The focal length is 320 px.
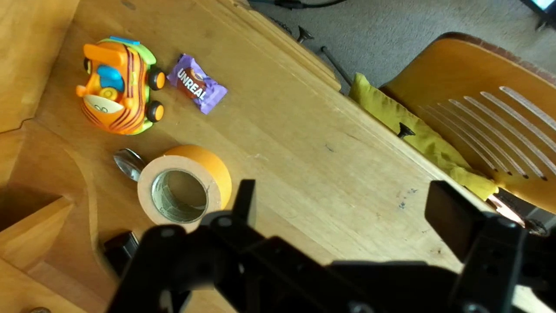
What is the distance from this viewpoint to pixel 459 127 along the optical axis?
22.70 inches

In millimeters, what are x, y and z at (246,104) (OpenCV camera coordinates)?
(-45, -70, 425)

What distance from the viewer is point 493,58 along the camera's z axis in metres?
0.344

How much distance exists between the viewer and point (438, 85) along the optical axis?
1.569 feet

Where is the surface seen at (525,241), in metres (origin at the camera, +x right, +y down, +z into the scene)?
(0.085, 0.029, 0.110)

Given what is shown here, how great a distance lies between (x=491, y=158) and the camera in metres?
0.598

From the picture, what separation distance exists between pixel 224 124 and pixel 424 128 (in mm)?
469

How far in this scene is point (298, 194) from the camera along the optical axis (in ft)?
1.493

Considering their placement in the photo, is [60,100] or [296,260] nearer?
[296,260]

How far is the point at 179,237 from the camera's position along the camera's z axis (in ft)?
0.345

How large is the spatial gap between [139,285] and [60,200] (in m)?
0.483

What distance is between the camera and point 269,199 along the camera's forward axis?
0.464 meters

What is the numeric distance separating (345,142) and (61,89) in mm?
404

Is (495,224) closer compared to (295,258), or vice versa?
(295,258)

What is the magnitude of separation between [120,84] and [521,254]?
41.3cm

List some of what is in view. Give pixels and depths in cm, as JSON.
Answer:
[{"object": "orange toy car", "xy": [120, 89], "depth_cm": 38.9}, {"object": "wooden chair", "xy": [468, 87], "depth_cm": 43.0}, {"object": "yellow cushion", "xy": [417, 132], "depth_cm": 69.3}, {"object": "purple UNREAL candy packet", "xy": [196, 83], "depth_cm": 40.8}]

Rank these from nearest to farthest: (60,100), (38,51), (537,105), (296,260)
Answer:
(296,260) < (537,105) < (38,51) < (60,100)

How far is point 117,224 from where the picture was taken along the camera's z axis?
508mm
